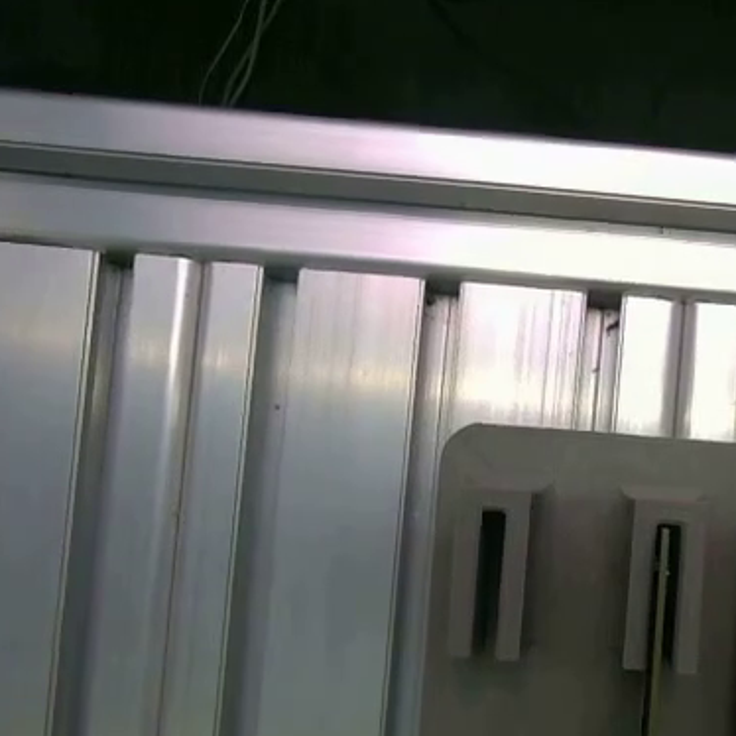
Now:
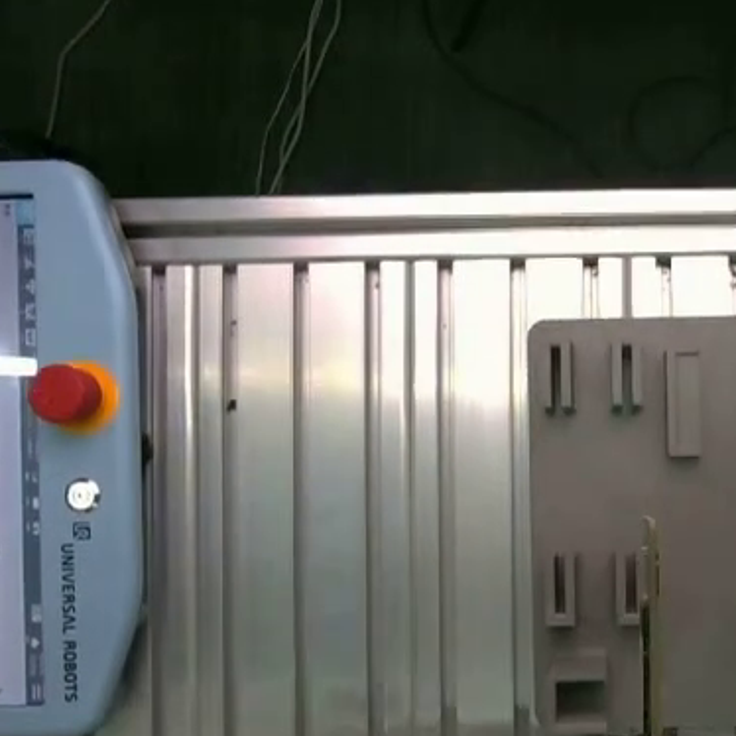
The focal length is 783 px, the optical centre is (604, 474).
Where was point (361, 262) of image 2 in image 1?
[95, 249]
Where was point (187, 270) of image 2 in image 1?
out of view
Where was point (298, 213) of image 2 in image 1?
out of view
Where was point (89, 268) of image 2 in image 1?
out of view
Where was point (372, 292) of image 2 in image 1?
[121, 316]
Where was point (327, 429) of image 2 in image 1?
out of view
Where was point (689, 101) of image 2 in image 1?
[727, 92]
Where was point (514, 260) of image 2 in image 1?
[435, 279]
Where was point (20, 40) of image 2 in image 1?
out of view
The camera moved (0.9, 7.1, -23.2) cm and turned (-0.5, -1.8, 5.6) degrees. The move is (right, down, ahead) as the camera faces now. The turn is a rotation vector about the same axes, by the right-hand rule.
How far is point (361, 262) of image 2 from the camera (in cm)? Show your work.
In image 1: (95, 249)
Lens distortion: too large to triangulate
Depth ≈ 42.7 cm
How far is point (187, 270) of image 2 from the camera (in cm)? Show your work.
In image 1: out of view, so can't triangulate
Depth ≈ 42.7 cm
